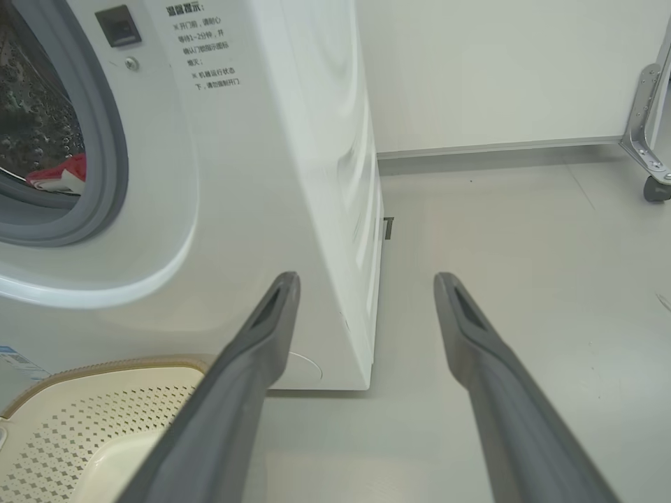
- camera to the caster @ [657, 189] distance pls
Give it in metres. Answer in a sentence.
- The range from the camera to the caster @ [657, 189] is 0.653 m.
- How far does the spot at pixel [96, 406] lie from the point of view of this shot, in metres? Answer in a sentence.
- Along the camera's viewing axis, the spot at pixel [96, 406] is 0.456 m out.
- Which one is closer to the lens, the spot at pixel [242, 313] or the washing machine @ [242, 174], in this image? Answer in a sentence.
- In this photo, of the spot at pixel [242, 313] and the washing machine @ [242, 174], the one closer to the camera is the washing machine @ [242, 174].
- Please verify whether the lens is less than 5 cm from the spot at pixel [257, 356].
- no
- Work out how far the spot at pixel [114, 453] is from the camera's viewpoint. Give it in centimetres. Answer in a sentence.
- In camera coordinates, the spot at pixel [114, 453] has a depth of 48.2 cm.
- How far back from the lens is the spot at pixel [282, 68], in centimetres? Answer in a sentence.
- The depth of the spot at pixel [282, 68] is 22.8 cm.
